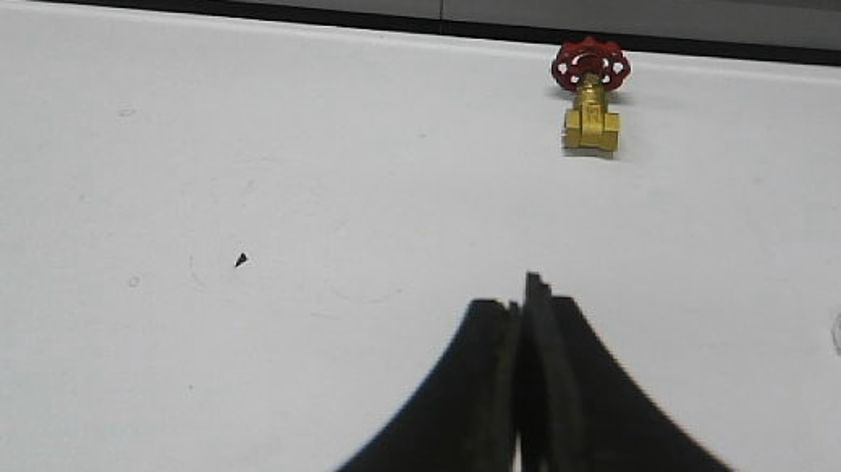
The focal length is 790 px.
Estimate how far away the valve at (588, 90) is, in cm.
53.2
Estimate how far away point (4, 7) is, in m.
0.574
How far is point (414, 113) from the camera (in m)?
0.523
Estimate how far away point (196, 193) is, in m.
0.454
